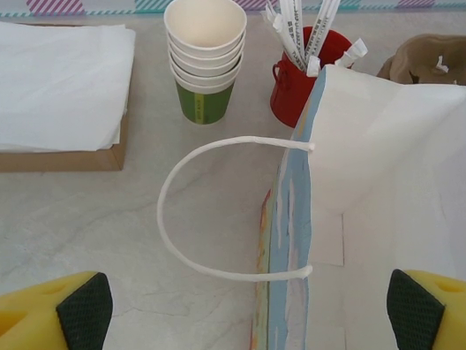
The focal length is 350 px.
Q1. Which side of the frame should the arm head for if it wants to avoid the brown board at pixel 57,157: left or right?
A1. right

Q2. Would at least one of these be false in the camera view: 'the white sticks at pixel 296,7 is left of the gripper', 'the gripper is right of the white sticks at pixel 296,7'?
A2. yes

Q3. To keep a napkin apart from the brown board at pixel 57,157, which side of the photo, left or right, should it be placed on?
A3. right

